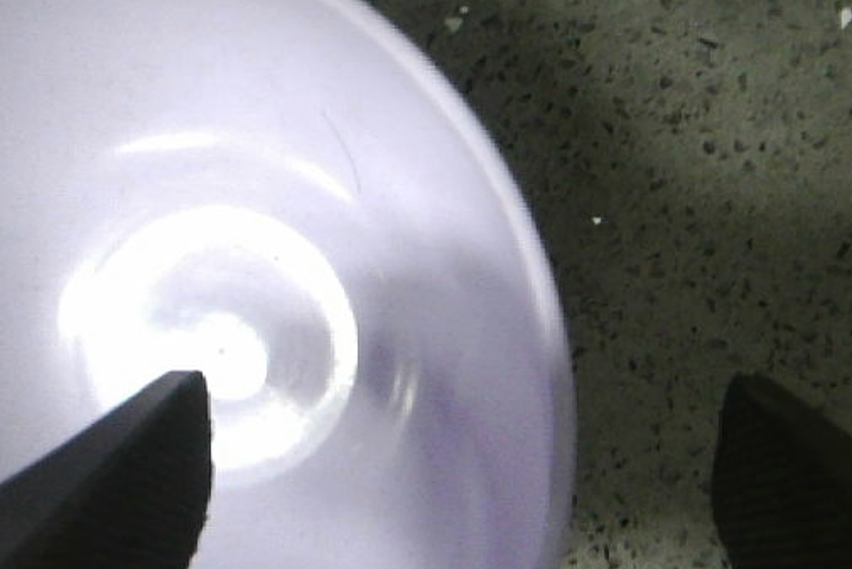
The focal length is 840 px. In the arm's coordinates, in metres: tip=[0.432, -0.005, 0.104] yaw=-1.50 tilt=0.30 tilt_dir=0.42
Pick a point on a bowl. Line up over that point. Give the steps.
Bowl: at (270, 184)
Going straight down, the gripper lands at: (478, 412)
Gap right in the picture ≈ -0.042 m
Gap up in the picture ≈ 0.034 m
Picture right, in the arm's axes = (cos(yaw), sin(yaw)) = (cos(-1.50), sin(-1.50)) = (0.071, -0.997)
Picture up, in the arm's axes = (-sin(yaw), cos(yaw)) = (0.997, 0.071)
Move = gap right × picture right + gap up × picture up = -0.042 × (0.071, -0.997) + 0.034 × (0.997, 0.071) = (0.031, 0.044) m
Goal = tip + move = (0.432, -0.005) + (0.031, 0.044) = (0.463, 0.039) m
Distance to move = √(0.031² + 0.044²) = 0.054 m
Lined up already (within 0.02 m)? 0.054 ≥ 0.02, so no
